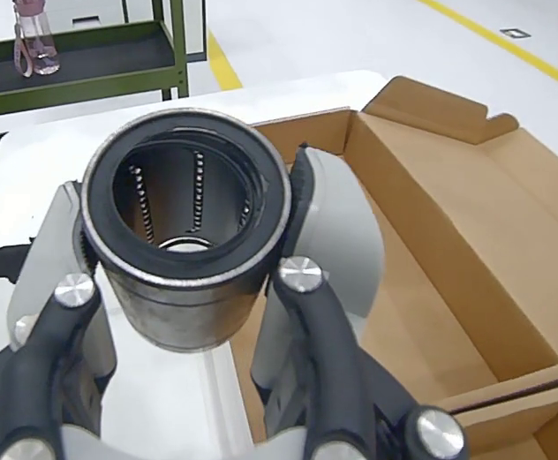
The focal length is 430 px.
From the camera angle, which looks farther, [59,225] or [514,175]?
[514,175]

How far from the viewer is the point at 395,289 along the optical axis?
1.366 ft

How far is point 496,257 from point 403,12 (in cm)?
243.0

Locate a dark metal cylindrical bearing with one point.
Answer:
(189, 298)

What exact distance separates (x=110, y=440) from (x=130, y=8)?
1.875 m

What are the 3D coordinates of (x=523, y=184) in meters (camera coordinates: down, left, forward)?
(-0.055, -0.286, 0.546)

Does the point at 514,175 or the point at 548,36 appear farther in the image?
the point at 548,36

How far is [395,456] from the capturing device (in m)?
0.079

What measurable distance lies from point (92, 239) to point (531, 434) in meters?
0.361

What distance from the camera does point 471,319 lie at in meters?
0.383

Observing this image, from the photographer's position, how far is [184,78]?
1.000 metres

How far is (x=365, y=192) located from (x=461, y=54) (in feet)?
6.258

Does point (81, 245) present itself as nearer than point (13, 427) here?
No

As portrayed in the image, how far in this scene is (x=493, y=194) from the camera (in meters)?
0.471

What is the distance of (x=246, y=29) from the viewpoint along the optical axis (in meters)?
2.188

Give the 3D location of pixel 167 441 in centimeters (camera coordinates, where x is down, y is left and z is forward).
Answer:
(15.9, 8.6, 32.2)

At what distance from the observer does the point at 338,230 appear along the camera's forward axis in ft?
0.341

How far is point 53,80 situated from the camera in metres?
0.986
